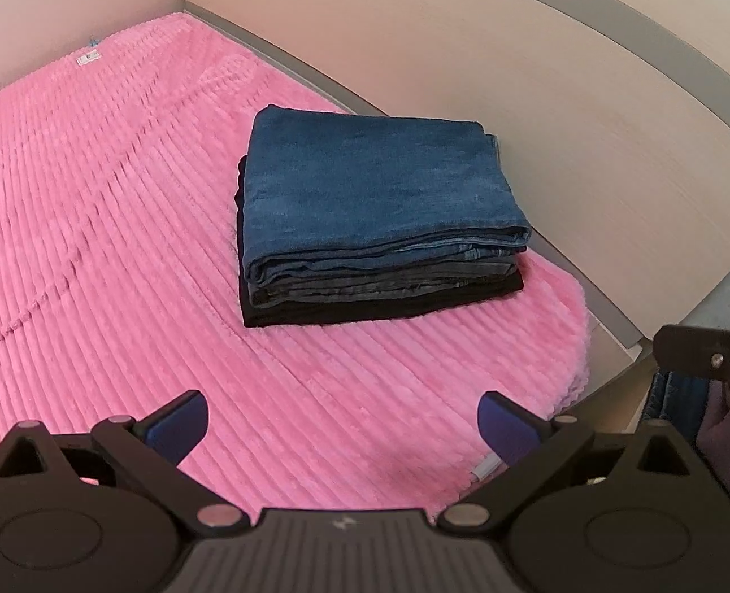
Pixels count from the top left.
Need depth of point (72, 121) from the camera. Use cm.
64 cm
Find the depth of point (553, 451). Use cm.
8 cm
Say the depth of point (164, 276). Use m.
0.47 m
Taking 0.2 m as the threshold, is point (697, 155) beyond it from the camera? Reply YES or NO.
YES
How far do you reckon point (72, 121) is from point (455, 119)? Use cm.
73 cm
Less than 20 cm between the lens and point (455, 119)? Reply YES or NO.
NO
